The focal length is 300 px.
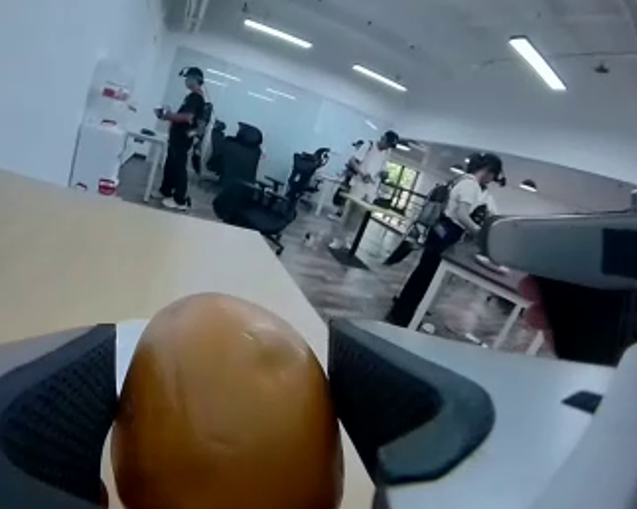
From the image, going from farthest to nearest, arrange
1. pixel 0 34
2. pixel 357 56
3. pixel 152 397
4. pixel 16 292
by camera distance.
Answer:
pixel 357 56, pixel 0 34, pixel 16 292, pixel 152 397

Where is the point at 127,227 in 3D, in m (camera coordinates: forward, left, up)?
(0.621, 0.455, 0.048)

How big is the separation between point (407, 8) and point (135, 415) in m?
4.703

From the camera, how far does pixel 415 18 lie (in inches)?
135.63

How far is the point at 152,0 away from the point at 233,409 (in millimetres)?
3373

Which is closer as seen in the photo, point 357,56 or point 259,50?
point 259,50

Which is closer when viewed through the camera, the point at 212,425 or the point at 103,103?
the point at 212,425

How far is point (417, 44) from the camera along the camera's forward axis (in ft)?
13.650

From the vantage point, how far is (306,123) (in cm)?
464.0

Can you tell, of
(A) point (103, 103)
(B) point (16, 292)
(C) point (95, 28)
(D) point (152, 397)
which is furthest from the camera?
(A) point (103, 103)

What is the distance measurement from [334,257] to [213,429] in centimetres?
330.7

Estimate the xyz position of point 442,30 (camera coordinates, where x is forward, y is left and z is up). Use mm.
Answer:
(3553, -1979, 2943)

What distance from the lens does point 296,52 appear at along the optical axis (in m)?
4.095

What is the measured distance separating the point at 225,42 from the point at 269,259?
14.521 ft

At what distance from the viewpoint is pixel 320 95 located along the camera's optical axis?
14.975ft

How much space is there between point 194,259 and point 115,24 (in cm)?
184.6

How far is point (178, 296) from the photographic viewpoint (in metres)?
0.491

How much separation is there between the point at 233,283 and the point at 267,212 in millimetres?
1881

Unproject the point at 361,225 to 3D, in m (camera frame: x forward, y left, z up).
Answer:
(3.479, -0.491, 0.312)

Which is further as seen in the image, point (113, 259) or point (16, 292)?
point (113, 259)

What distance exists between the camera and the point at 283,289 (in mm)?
701

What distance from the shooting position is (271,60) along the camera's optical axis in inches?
157.53

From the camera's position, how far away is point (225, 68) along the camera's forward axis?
12.565ft
